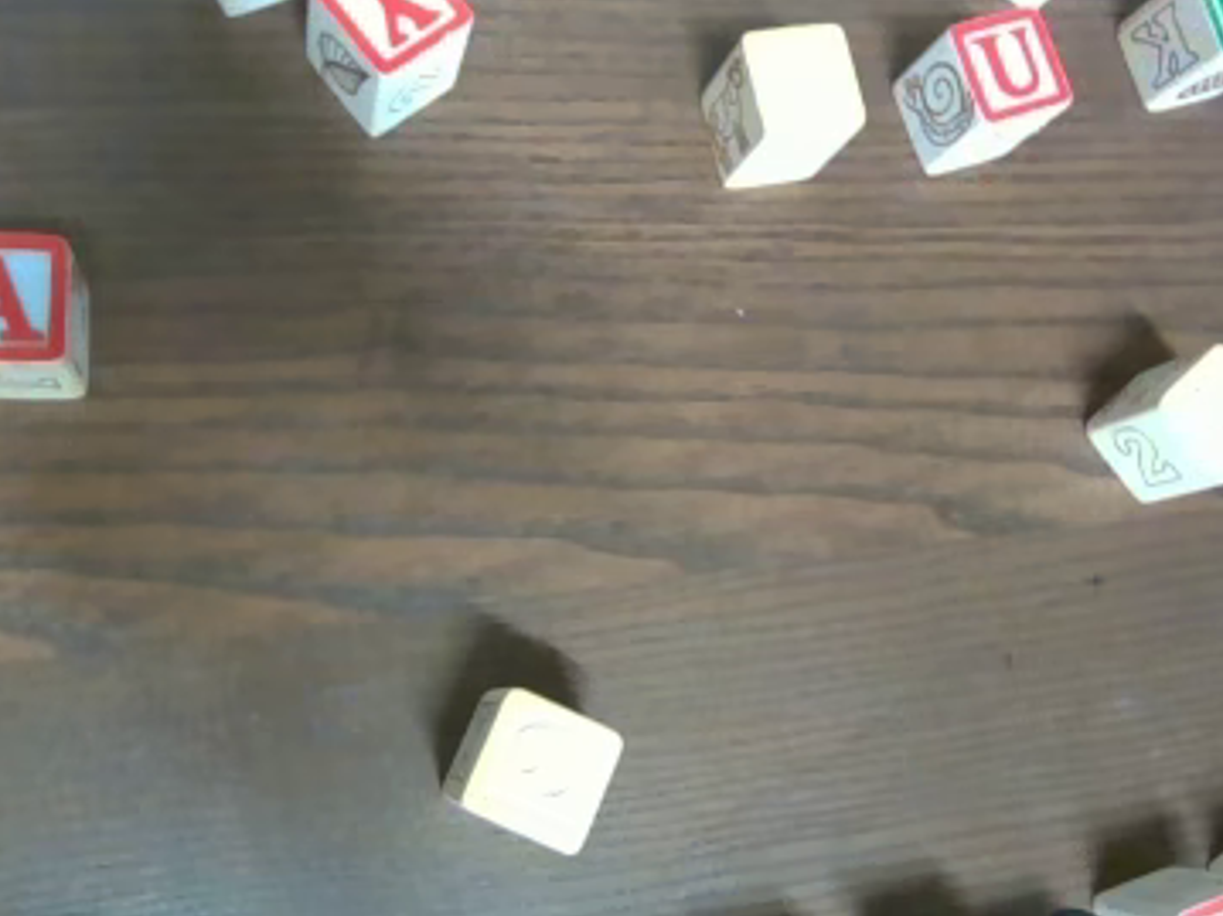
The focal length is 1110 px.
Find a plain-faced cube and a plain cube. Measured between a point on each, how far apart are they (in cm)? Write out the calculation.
Plain-faced cube: at (1190, 423), depth: about 29.8 cm
Plain cube: at (781, 103), depth: about 28.8 cm
Difference in the image plane: about 14.1 cm
Depth difference = 29.8 - 28.8 = 1.0 cm
Straight-line distance = sqrt(difference in the image plane^2 + depth difference^2) = sqrt(14.1^2 + 1.0^2) = 14.1 cm
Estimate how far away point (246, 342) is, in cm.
28.6
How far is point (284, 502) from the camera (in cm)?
28.2
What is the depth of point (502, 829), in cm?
28.2
